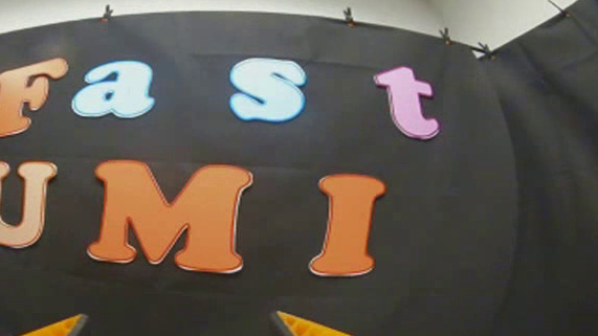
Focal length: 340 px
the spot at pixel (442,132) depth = 83 cm
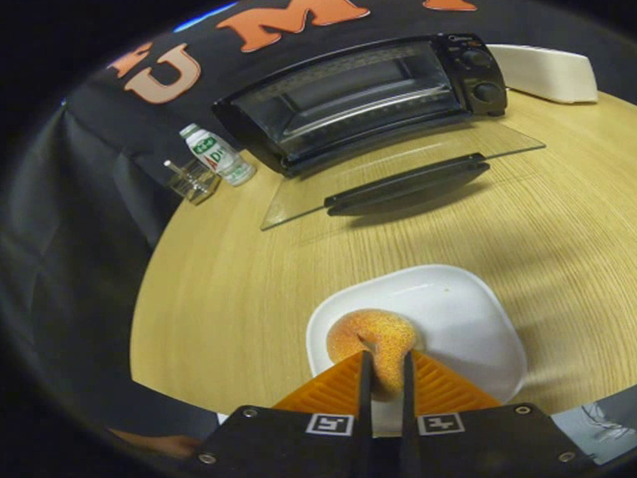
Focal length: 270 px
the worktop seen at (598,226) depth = 13 cm
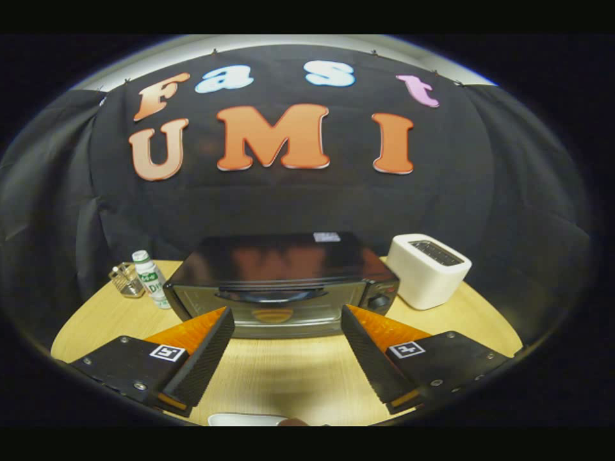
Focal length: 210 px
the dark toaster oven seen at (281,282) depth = 28 cm
